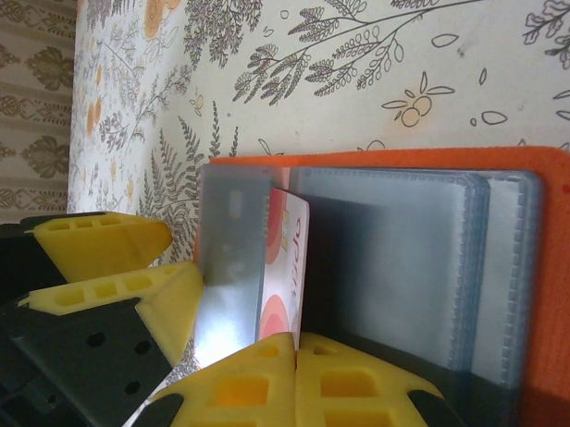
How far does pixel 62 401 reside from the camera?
0.127 meters

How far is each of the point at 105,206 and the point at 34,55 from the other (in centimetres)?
39.3

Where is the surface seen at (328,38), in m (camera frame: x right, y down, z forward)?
(0.014, -0.056, 0.116)

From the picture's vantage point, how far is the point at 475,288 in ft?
0.225

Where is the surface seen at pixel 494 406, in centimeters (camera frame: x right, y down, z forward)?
(4.0, 3.6, 6.7)

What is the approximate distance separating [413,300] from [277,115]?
86mm

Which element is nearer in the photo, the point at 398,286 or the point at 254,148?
the point at 398,286

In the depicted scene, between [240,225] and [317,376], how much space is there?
7.9 centimetres

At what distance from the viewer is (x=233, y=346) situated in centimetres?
14.2

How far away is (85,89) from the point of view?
0.448m

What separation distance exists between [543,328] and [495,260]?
14mm

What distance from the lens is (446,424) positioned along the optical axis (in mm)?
54

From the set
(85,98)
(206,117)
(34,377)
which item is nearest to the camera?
(34,377)

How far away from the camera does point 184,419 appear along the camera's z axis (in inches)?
2.24

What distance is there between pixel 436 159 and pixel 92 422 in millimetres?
146

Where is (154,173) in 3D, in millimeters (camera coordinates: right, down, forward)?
(-87, -27, 240)

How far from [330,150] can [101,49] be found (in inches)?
14.92

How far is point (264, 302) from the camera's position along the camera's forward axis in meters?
0.122

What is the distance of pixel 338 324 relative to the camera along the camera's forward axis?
9.6 centimetres

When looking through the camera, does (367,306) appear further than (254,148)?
No

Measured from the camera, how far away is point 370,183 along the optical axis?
0.086 metres

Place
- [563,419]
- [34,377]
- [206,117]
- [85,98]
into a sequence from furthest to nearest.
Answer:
[85,98], [206,117], [34,377], [563,419]
